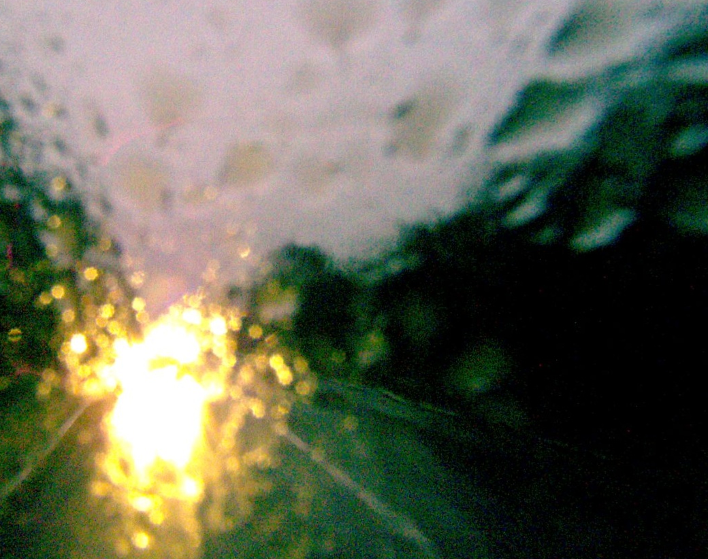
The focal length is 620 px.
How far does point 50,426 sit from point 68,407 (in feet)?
8.48

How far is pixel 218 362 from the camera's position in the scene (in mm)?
28811

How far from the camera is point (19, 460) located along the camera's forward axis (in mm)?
7216

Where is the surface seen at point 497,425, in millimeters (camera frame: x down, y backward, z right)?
(2531, -11710, 2373)

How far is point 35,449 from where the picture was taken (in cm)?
815

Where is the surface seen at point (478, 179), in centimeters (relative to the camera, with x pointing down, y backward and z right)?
(-537, -3853, 644)

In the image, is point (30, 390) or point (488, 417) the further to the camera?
point (30, 390)

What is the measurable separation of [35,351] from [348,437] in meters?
33.7

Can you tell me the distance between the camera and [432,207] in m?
46.2

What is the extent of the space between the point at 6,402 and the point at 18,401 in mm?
393

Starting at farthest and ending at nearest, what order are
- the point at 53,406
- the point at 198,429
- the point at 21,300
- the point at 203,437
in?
the point at 21,300 → the point at 53,406 → the point at 198,429 → the point at 203,437

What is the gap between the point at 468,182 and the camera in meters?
40.3

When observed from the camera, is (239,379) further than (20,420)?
Yes

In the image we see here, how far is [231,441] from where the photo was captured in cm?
887

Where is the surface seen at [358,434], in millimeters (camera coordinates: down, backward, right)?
(2382, -9859, 84)

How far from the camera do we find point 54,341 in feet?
139

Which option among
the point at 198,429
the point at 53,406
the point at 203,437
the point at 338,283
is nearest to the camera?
the point at 203,437

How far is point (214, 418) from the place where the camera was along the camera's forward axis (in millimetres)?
11026

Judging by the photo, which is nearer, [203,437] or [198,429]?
[203,437]

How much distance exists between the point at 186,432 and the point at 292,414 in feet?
9.31

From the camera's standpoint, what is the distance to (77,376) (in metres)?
22.8

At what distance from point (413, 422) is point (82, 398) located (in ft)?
27.3

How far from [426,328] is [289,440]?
34.5 metres
